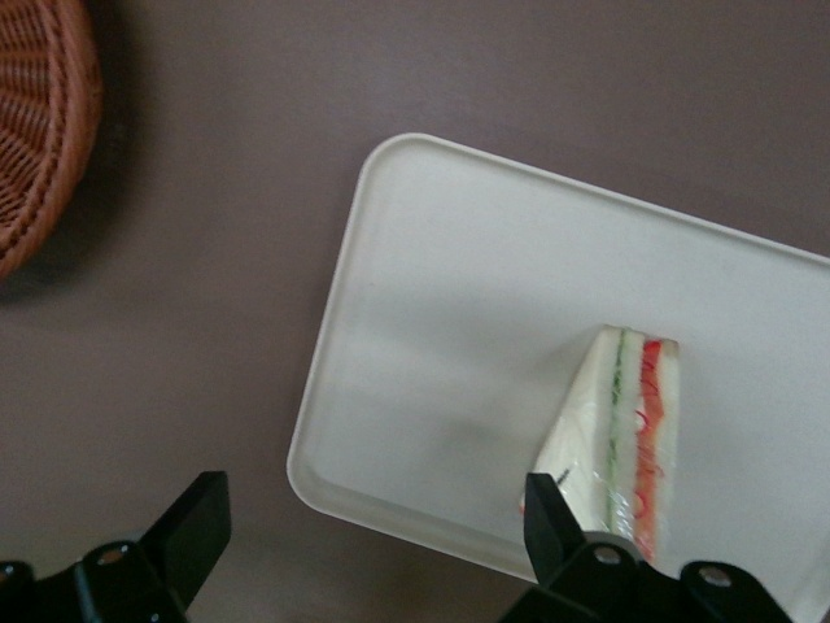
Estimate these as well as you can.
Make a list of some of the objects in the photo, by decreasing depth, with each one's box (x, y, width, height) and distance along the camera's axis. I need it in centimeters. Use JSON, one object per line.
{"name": "white plastic tray", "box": [288, 135, 542, 488], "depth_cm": 31.8}
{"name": "brown wicker basket", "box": [0, 0, 102, 279], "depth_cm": 27.1}
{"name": "wrapped sandwich", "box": [533, 327, 145, 234], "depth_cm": 24.8}

